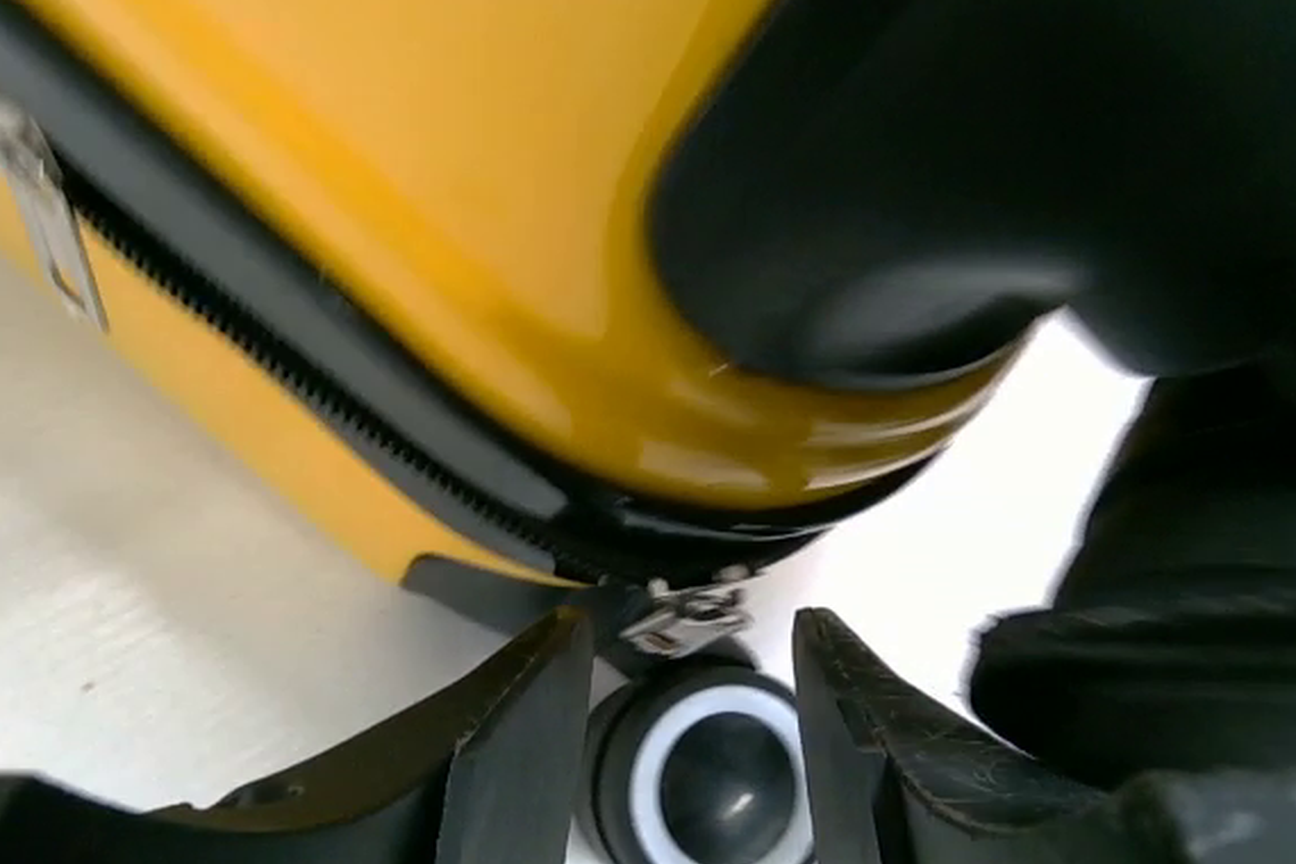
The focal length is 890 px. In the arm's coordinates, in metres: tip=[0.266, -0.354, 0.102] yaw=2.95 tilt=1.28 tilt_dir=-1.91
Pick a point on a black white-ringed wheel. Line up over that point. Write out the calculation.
Black white-ringed wheel: pixel (705, 792)
Where the gripper would land: (687, 623)
Offset right in the image ≈ 0.029 m
Offset up in the image ≈ -0.023 m
Image right, in the arm's axes = (cos(yaw), sin(yaw)) = (cos(2.95), sin(2.95)) = (-0.982, 0.190)
Image up, in the arm's axes = (-sin(yaw), cos(yaw)) = (-0.190, -0.982)
Move = offset right × image right + offset up × image up = 0.029 × (-0.982, 0.190) + (-0.023) × (-0.190, -0.982) = (-0.024, 0.028) m
Target = tip + move = (0.266, -0.354) + (-0.024, 0.028) = (0.242, -0.326) m
Length of the move = √((-0.024)² + 0.028²) = 0.037 m
Lined up before the move (within 0.02 m)? 0.037 ≥ 0.02, so no
